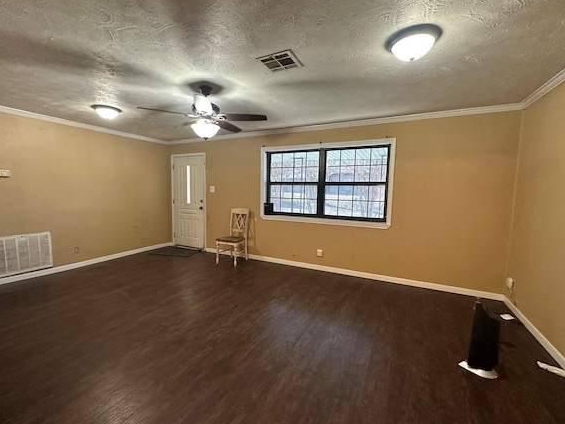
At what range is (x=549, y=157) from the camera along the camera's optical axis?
8.73 feet

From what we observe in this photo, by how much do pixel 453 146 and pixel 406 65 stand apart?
1.90 metres

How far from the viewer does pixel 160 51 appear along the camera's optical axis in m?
1.96

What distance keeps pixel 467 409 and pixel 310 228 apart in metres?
3.11

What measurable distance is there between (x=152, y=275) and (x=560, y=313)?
15.7ft

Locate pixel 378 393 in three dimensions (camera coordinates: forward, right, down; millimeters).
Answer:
(1845, 672, 1286)

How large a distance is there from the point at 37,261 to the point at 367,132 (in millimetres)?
5524

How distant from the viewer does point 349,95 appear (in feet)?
9.82

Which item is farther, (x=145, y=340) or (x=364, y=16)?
(x=145, y=340)

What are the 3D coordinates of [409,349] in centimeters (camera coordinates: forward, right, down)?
(238, 114, 125)

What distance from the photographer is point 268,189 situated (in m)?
5.03

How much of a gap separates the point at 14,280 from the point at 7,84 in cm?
276

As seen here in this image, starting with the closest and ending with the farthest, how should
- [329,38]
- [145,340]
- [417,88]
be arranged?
1. [329,38]
2. [145,340]
3. [417,88]

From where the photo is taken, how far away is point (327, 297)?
344cm

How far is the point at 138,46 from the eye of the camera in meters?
1.89

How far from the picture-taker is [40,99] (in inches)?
120

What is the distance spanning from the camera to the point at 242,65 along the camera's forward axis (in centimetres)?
222

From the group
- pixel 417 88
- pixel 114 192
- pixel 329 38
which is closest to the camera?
pixel 329 38

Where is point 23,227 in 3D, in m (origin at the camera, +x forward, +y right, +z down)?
(3.63, -3.89, 0.23)

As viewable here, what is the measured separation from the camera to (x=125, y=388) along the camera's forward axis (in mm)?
1758

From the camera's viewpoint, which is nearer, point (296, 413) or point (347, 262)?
point (296, 413)

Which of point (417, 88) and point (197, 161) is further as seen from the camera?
point (197, 161)

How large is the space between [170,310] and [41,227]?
2.79 m
